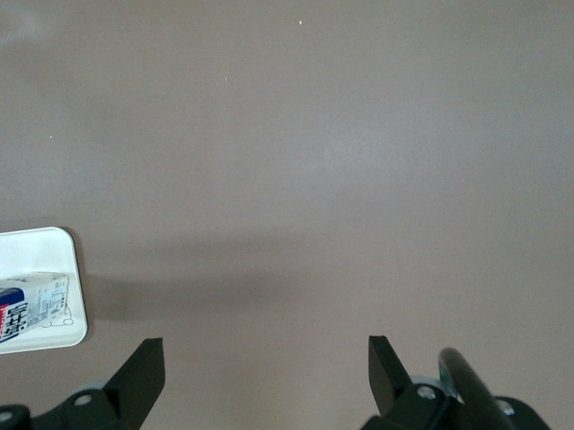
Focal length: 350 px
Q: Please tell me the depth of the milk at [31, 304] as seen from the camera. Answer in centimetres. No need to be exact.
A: 54
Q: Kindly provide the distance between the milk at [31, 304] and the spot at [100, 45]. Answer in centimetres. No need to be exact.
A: 44
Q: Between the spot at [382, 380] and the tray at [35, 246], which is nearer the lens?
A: spot at [382, 380]
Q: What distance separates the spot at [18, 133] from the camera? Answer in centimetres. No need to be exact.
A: 61
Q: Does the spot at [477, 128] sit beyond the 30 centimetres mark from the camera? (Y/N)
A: Y.
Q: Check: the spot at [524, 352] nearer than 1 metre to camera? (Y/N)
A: Y.
